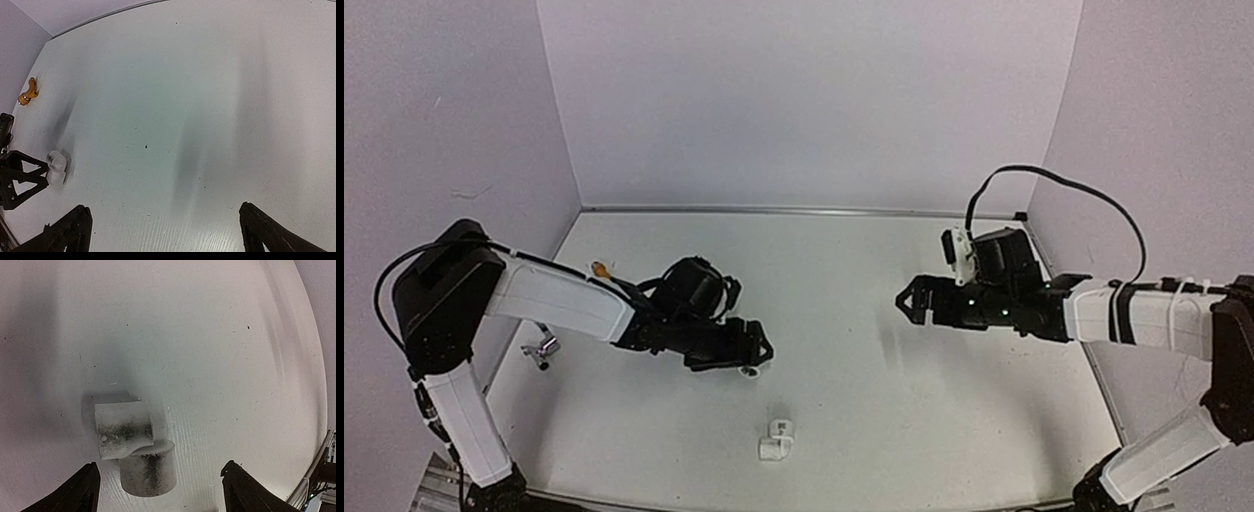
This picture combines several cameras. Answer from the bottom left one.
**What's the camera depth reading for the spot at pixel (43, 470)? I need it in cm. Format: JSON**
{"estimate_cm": 9.5}

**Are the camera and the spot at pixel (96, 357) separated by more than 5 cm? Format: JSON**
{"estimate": true}

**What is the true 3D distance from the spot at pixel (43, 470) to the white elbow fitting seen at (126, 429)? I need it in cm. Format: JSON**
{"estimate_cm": 7.3}

